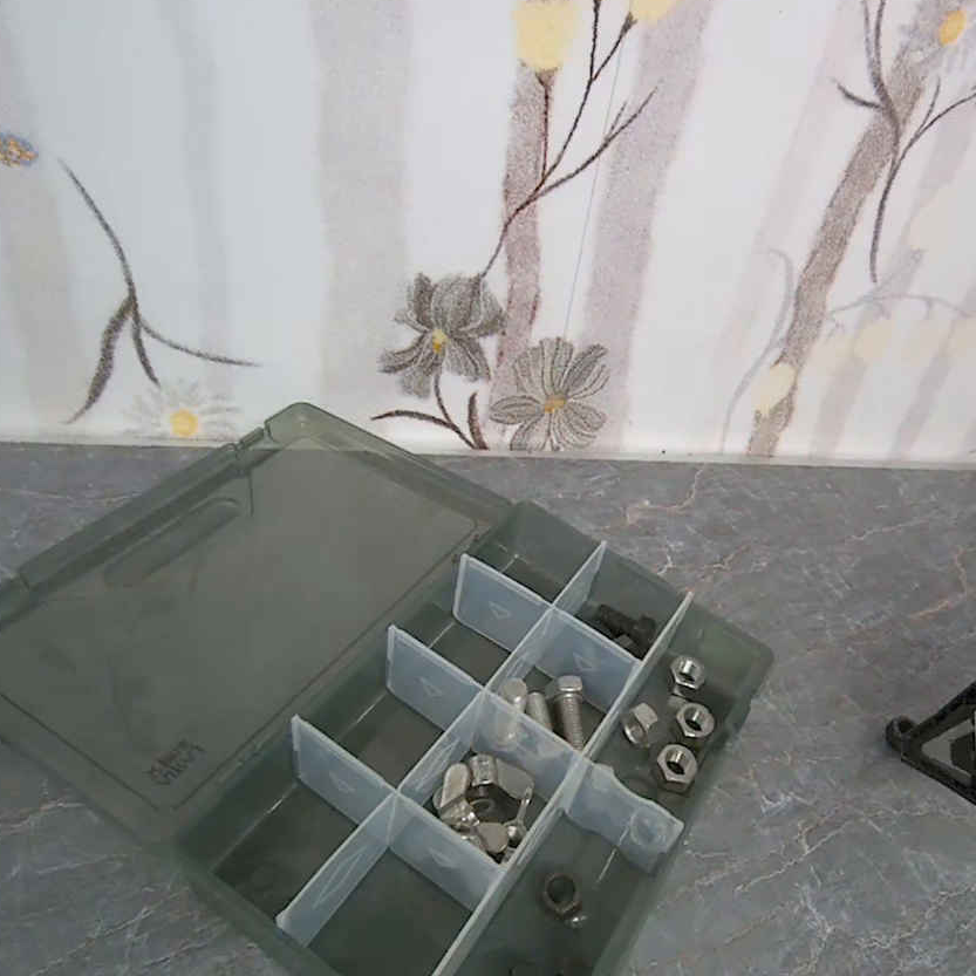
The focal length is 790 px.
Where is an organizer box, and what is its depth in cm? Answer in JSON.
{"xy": [199, 637], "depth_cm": 46.3}
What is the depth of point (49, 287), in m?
0.508
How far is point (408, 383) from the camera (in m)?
0.620
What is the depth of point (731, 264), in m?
0.621
